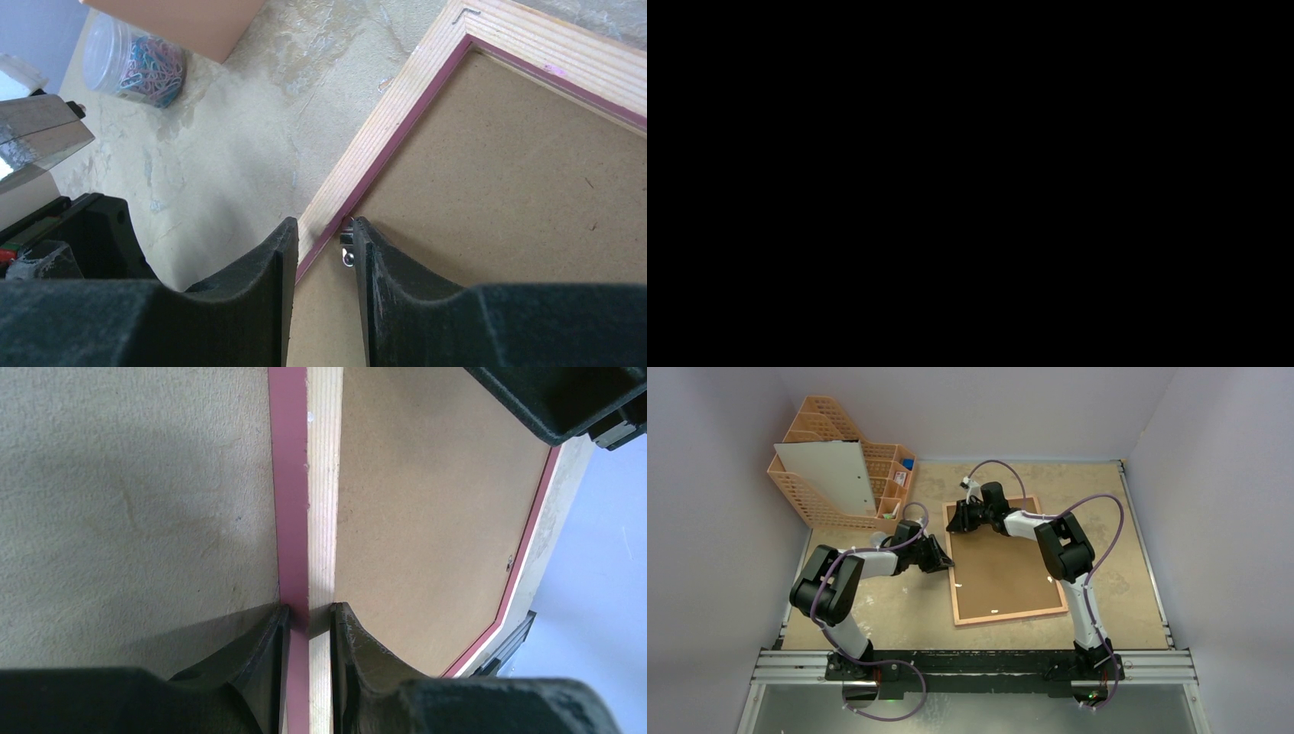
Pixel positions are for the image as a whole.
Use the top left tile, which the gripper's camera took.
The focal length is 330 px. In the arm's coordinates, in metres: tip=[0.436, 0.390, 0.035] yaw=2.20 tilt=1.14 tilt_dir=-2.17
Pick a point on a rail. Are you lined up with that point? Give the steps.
Rail: pixel (397, 107)
Spot straight below the gripper: (335, 223)
Gap right in the picture ~ 0.033 m
Gap up in the picture ~ 0.049 m
Picture right, in the arm's axes = (cos(yaw), sin(yaw)) = (cos(2.20), sin(2.20)) = (-0.589, 0.808)
Picture up, in the arm's axes = (-sin(yaw), cos(yaw)) = (-0.808, -0.589)
Move = gap right * picture right + gap up * picture up = 0.033 * (-0.589, 0.808) + 0.049 * (-0.808, -0.589) = (-0.059, -0.002) m
Target = tip + move = (0.436, 0.390) + (-0.059, -0.002) = (0.377, 0.388) m
Length of the move = sqrt((-0.059)**2 + (-0.002)**2) = 0.059 m
Lined up (within 0.02 m)? 0.059 >= 0.02, so no
